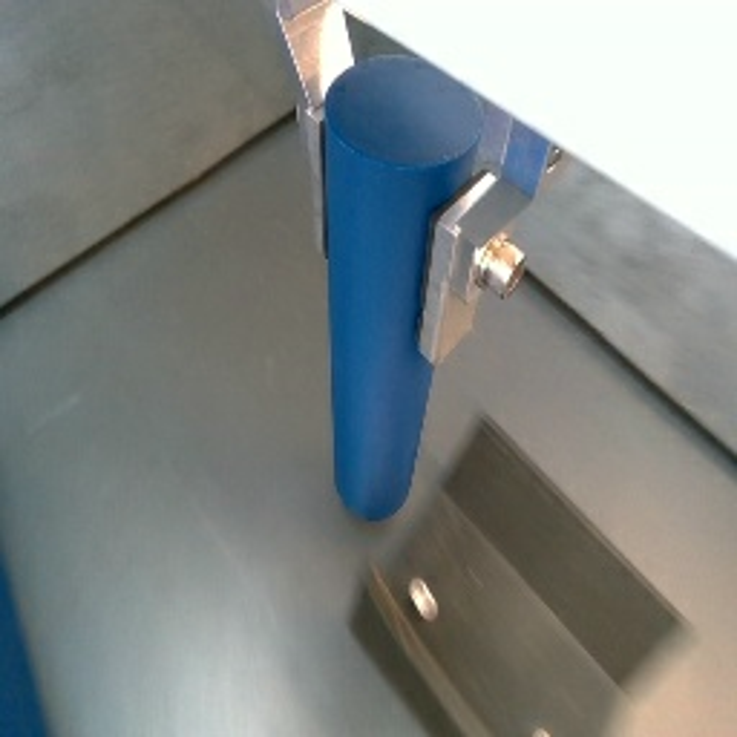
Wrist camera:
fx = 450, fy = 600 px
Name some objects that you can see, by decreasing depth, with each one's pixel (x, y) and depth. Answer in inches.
1. metal channel bracket: [516, 617]; 9.1 in
2. metal channel bracket: [315, 35]; 4.9 in

